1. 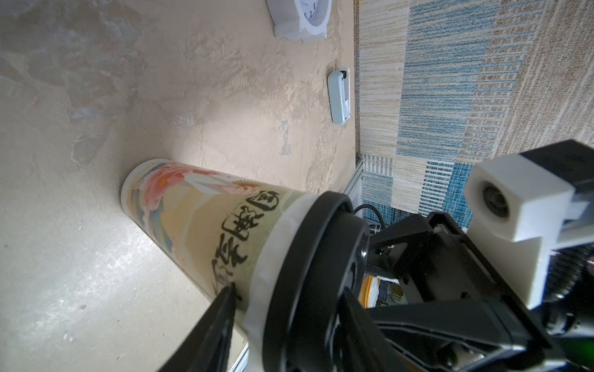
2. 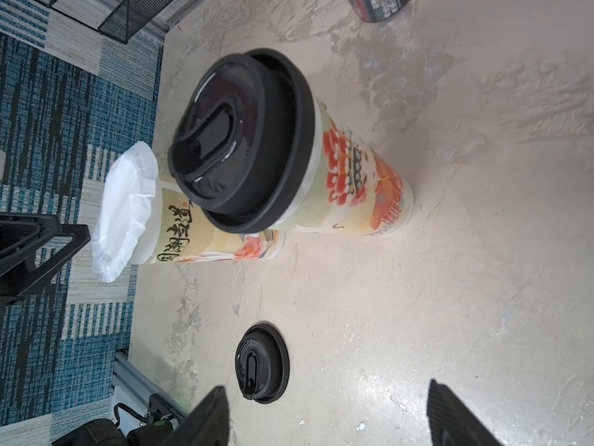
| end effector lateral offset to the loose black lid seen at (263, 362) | 8.2 centimetres to the left |
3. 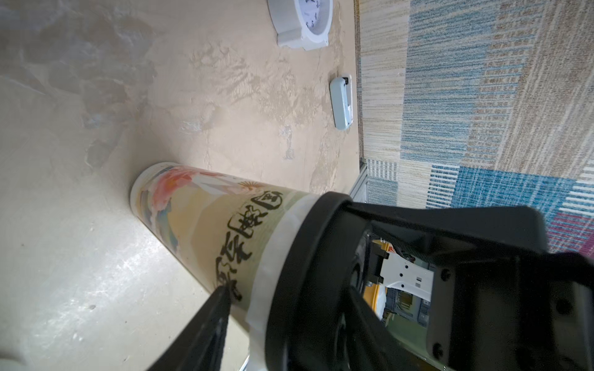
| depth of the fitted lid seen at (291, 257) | 8.4 centimetres |
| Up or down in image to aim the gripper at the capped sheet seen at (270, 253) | up |
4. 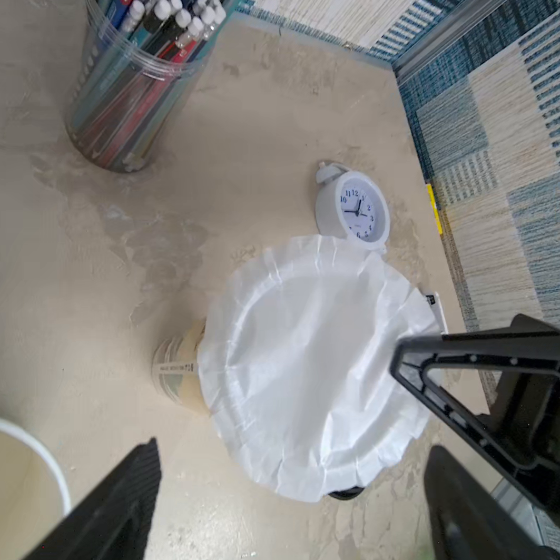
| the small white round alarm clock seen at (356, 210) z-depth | 49.1 centimetres |
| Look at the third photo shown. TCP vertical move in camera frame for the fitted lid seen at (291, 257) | up |
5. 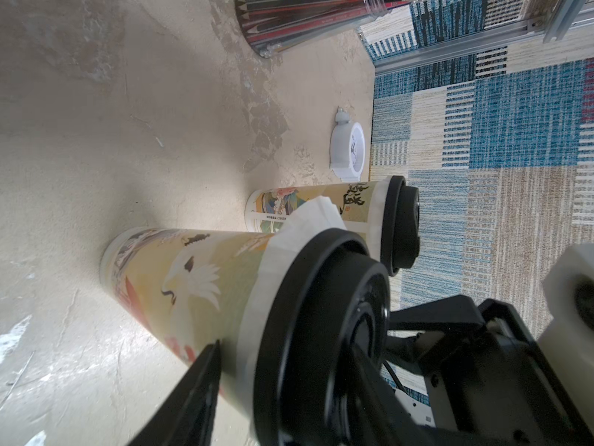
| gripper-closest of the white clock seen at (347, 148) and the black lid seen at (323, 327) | the black lid |
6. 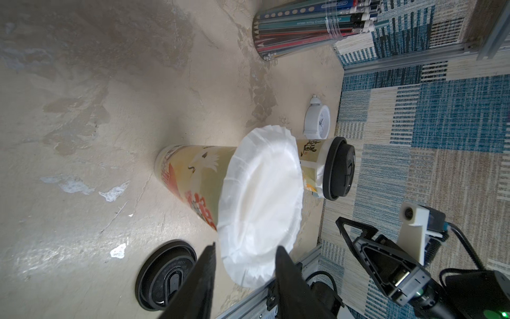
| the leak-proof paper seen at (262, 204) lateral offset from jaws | 1.1 centimetres to the right |
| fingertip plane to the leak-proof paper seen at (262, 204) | 4.1 centimetres |
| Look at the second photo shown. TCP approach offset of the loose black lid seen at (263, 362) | 18.7 centimetres |
